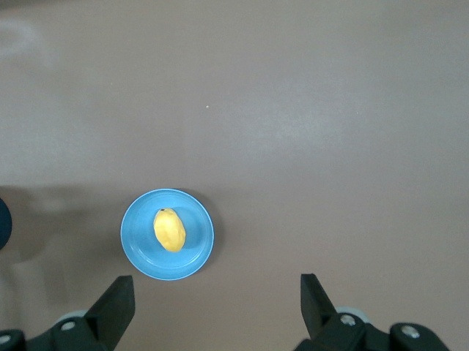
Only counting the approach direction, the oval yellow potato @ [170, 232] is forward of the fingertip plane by 38 cm.
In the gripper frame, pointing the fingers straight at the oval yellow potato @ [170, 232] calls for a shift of 11 cm left and 9 cm down.
